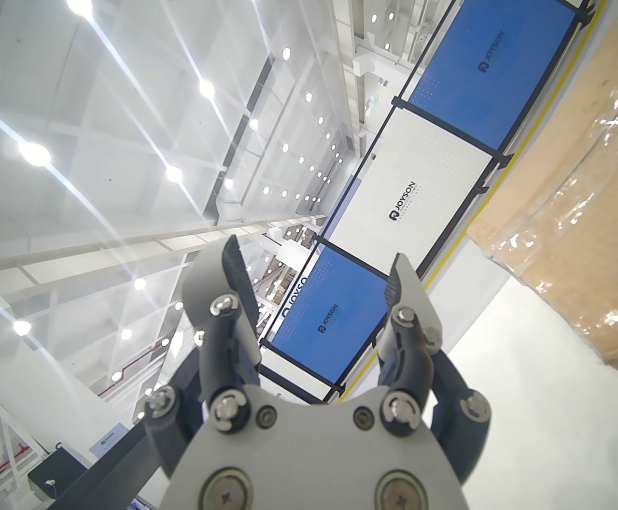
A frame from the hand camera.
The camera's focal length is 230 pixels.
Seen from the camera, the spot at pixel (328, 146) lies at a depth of 1353 cm.
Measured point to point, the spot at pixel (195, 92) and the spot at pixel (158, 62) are 143 cm apart.
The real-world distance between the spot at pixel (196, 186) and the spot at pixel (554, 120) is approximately 1091 cm.
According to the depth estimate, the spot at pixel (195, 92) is 716 cm from the camera.
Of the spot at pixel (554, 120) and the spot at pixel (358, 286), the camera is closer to the spot at pixel (554, 120).
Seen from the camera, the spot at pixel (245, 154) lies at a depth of 1064 cm.
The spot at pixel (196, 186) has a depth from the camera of 941 cm.
